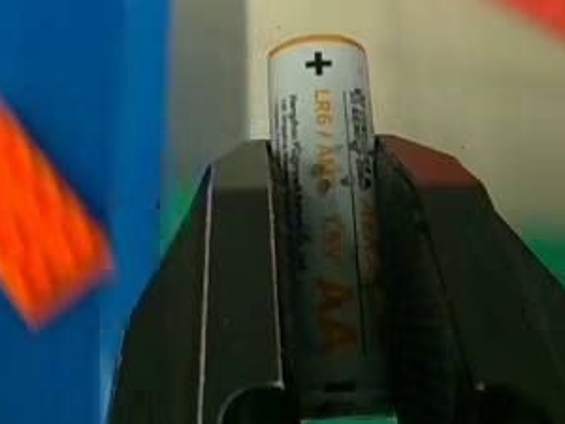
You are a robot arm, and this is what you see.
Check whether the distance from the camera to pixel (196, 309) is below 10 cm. Yes
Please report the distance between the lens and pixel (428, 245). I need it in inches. 2.8 in
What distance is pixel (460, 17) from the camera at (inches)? 11.2 in
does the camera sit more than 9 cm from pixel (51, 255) Yes
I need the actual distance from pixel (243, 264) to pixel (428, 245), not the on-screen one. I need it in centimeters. 1.7 cm
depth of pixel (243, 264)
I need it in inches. 2.7 in
